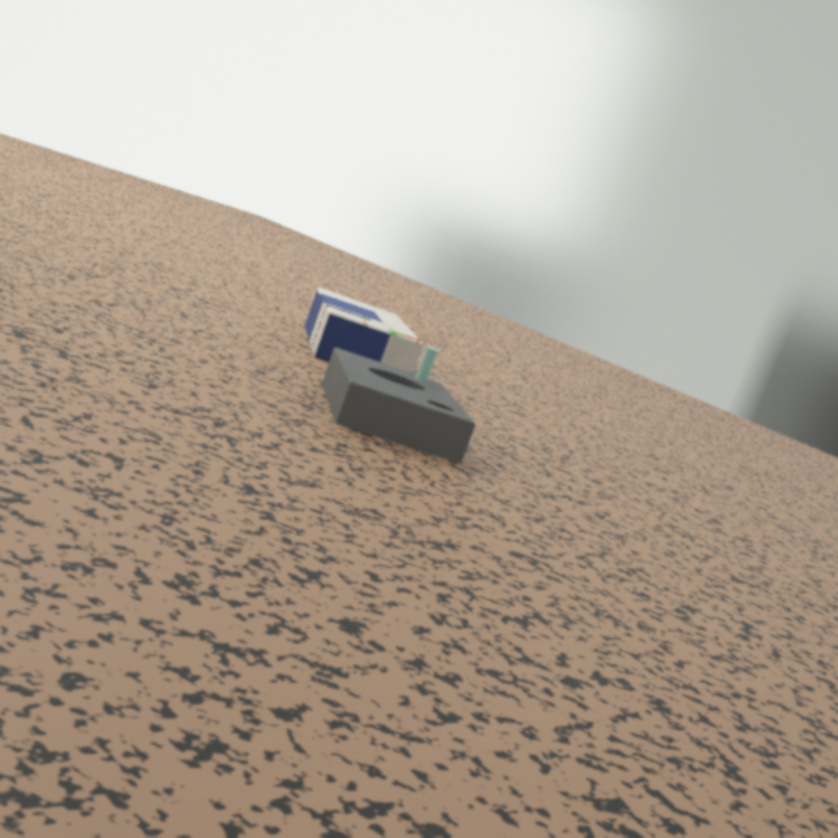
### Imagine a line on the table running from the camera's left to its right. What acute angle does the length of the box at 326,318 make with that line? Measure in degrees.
Approximately 81°

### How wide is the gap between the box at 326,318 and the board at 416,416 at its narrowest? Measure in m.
Approximately 0.058 meters

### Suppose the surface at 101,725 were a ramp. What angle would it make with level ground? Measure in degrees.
Approximately 0°

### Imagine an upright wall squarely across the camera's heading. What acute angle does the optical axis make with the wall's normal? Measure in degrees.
Approximately 9°

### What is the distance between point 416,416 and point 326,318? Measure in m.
Approximately 0.133 meters

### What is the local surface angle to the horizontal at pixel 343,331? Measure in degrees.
Approximately 90°

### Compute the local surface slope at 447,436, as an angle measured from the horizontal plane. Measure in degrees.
Approximately 90°

